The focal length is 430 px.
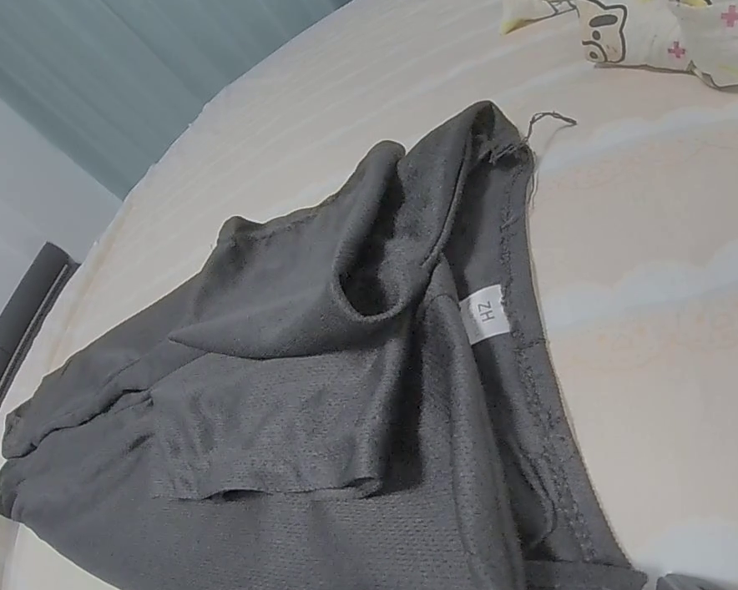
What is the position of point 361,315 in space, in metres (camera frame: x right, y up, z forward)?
(-0.003, -0.007, 0.140)

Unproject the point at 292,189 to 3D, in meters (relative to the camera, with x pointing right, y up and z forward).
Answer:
(-0.059, 0.081, 0.338)

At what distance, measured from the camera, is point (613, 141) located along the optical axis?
0.522 ft

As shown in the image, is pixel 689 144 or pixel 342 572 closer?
pixel 342 572

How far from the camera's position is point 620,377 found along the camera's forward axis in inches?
3.99

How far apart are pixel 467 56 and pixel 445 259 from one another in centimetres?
23.5

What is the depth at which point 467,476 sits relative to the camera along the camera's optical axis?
9.8 cm

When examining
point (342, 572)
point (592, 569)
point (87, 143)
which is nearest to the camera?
point (592, 569)

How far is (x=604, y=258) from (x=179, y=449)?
0.193 m

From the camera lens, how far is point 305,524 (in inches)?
4.90

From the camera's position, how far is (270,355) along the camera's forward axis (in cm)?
17.6

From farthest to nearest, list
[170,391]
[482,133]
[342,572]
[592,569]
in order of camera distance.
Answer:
[170,391] → [482,133] → [342,572] → [592,569]

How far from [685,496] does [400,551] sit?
0.240ft

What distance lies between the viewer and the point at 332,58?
2.004 feet

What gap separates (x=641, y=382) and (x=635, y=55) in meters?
0.168

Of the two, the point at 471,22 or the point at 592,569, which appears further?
the point at 471,22

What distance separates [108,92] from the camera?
6.142 feet

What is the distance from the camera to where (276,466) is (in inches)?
5.59

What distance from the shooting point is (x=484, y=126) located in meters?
0.182

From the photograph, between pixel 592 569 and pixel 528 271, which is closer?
pixel 592 569

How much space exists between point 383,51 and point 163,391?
425 millimetres

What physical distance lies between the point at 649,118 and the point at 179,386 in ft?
0.821

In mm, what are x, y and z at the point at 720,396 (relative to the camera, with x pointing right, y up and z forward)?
(85, -22, 81)
